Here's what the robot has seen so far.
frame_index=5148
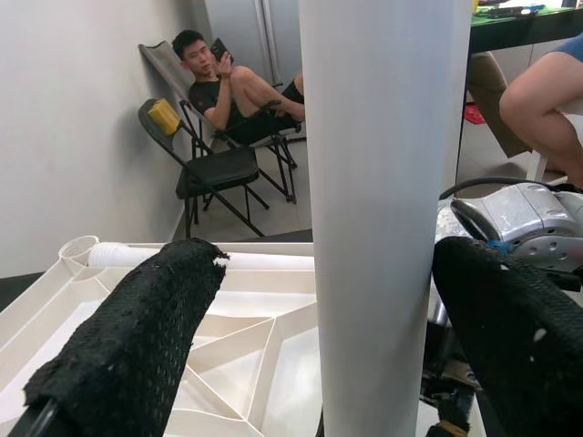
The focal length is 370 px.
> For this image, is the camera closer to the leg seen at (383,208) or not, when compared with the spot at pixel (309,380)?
yes
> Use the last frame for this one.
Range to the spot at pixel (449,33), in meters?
approximately 0.07 m
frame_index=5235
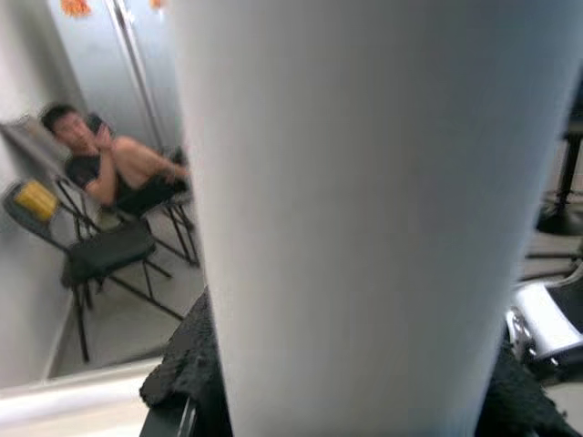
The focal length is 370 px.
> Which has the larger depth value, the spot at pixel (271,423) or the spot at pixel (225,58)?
the spot at pixel (271,423)
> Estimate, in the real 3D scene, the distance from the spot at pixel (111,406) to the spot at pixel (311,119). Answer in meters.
approximately 0.48 m
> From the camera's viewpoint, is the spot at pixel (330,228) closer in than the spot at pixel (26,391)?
yes
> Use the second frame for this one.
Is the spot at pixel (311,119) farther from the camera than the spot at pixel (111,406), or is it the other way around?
the spot at pixel (111,406)
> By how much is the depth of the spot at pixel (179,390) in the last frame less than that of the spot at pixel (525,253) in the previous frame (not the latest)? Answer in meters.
0.19 m
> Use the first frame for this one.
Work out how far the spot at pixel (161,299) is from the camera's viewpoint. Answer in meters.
approximately 0.07 m
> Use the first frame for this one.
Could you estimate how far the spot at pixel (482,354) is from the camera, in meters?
approximately 0.08 m
